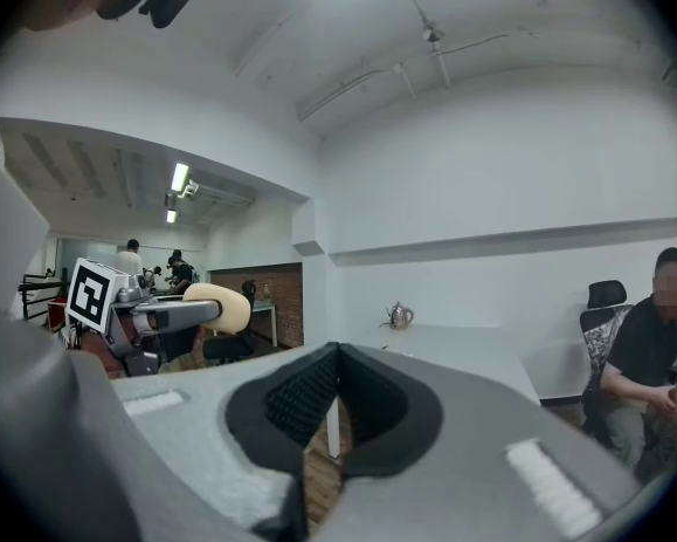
1. Camera distance of pixel x=450, y=196?
Options: 3.8 feet | 7.6 feet
3.8 feet
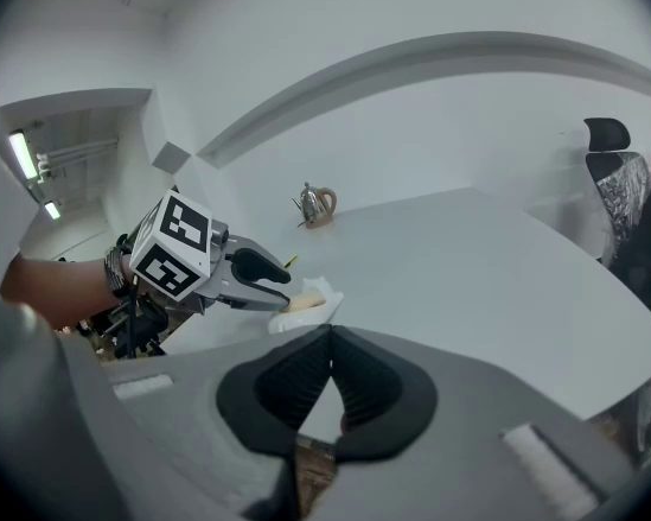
2. Camera distance of pixel x=445, y=116?
Options: 1.9 feet | 3.4 feet
1.9 feet
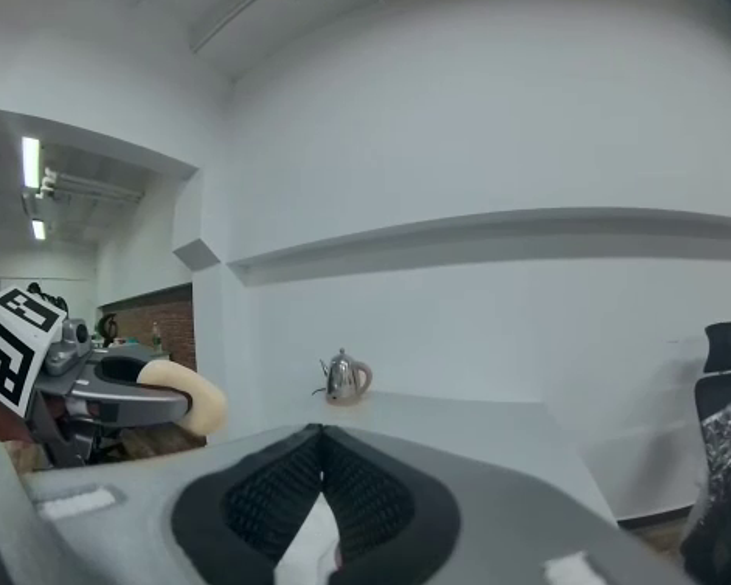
3. Camera distance of pixel x=182, y=416?
Options: 1.5 feet | 0.5 feet | 0.8 feet
0.5 feet
